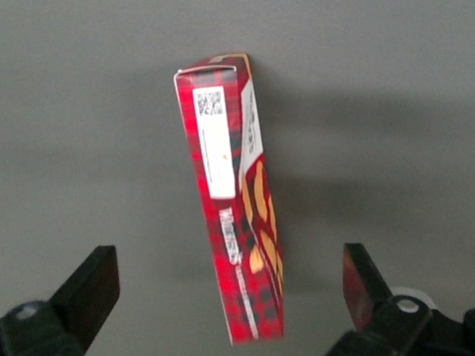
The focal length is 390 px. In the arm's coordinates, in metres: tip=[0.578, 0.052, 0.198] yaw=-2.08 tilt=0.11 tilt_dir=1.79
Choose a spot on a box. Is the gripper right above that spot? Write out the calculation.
Box: at (232, 217)
Where the gripper would land: (256, 137)
Gap right in the picture ≈ -0.012 m
Gap up in the picture ≈ -0.036 m
Picture right, in the arm's axes = (cos(yaw), sin(yaw)) = (cos(-2.08), sin(-2.08)) = (-0.487, -0.873)
Picture up, in the arm's axes = (-sin(yaw), cos(yaw)) = (0.873, -0.487)
Move = gap right × picture right + gap up × picture up = -0.012 × (-0.487, -0.873) + (-0.036) × (0.873, -0.487) = (-0.026, 0.028) m
Target = tip + move = (0.578, 0.052) + (-0.026, 0.028) = (0.552, 0.080) m
Distance to move = √((-0.026)² + 0.028²) = 0.038 m
Lined up (within 0.02 m)? 0.038 ≥ 0.02, so no
